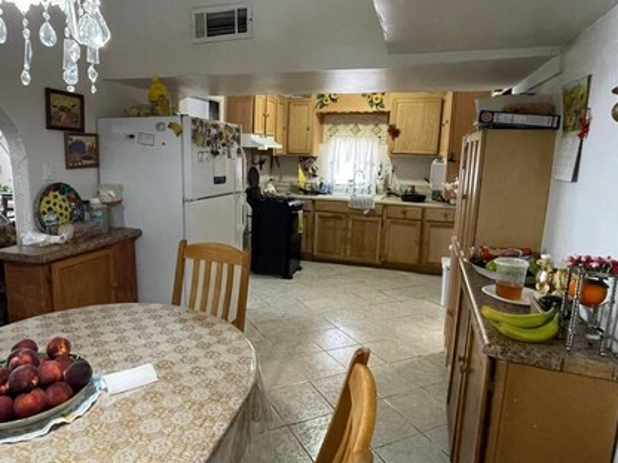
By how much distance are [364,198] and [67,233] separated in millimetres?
3351

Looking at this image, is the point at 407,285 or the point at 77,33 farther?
the point at 407,285

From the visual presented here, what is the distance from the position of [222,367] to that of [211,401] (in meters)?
0.18

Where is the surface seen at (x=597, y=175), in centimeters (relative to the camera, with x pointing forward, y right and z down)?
(157, 108, -22)

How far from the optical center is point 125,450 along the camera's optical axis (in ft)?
2.91

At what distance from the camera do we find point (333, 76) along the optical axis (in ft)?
8.86

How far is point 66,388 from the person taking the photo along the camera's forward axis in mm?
978

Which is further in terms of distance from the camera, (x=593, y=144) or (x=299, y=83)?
(x=299, y=83)

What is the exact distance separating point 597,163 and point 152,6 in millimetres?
2897

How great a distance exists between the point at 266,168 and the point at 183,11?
3.18 m

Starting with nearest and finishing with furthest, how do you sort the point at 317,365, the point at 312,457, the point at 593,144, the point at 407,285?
the point at 593,144 → the point at 312,457 → the point at 317,365 → the point at 407,285

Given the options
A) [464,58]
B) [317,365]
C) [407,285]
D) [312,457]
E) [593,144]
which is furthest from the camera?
[407,285]

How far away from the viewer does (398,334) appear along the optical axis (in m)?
3.29

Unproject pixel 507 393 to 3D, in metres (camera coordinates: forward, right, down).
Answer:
(1.29, 0.60, 0.50)

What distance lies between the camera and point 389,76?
270 cm

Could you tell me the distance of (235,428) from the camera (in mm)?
1050

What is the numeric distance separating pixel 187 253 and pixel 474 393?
1.35m

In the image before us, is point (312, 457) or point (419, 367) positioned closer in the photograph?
point (312, 457)

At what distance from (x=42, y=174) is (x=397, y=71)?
2.49 metres

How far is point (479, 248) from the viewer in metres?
2.21

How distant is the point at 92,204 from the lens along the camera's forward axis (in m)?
2.75

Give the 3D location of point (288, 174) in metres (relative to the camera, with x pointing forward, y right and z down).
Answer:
(5.80, -0.33, -0.87)

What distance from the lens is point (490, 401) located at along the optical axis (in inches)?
51.8
